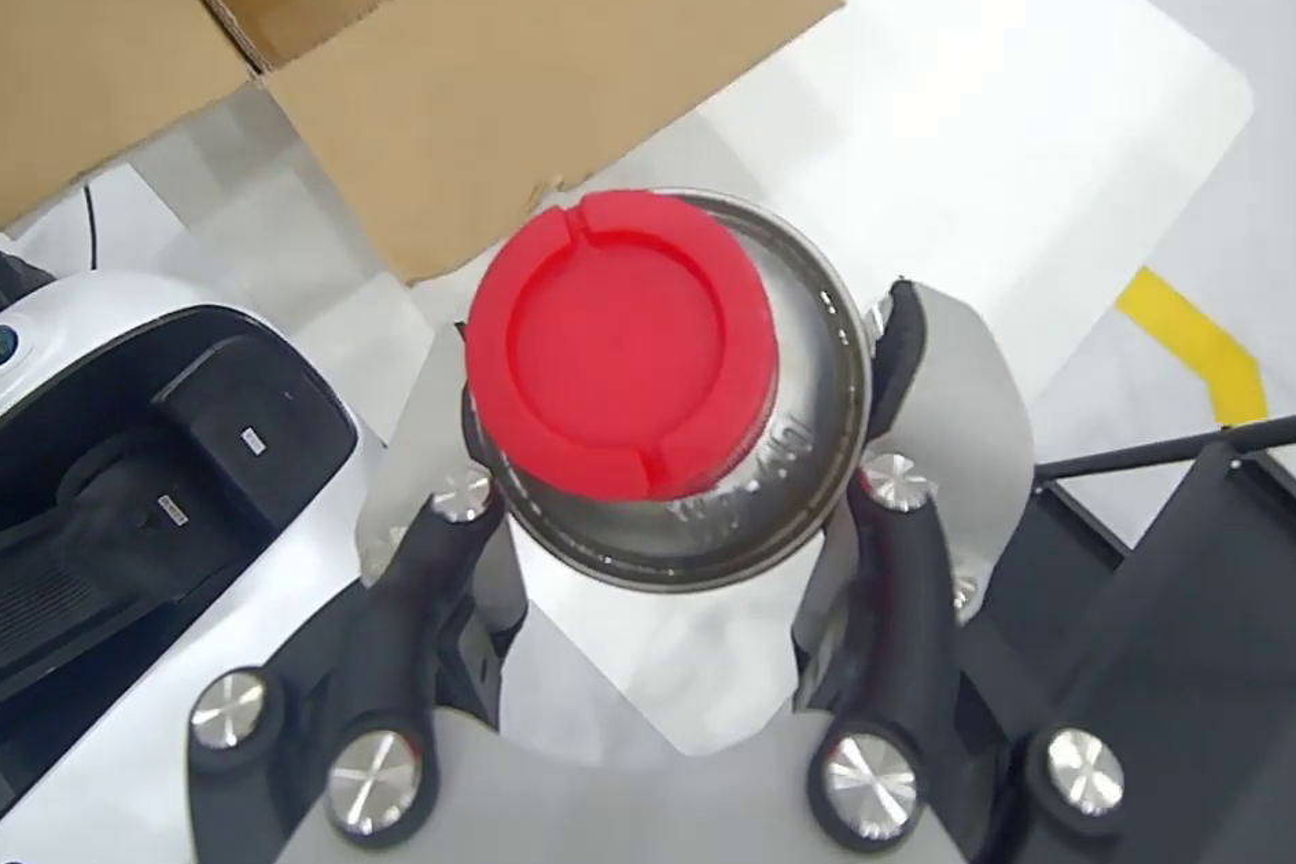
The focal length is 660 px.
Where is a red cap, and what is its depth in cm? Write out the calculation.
Pixel: (622, 344)
Edge pixels: (467, 345), (776, 345)
Apparent size = 776 - 467 = 309 px
Actual size ~ 4.0 cm
Depth = focal length * actual size / apparent size = 660 * 4.0 / 309 = 8.5 cm
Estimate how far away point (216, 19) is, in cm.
28.2
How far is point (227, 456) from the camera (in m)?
0.736
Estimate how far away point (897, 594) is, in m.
0.073
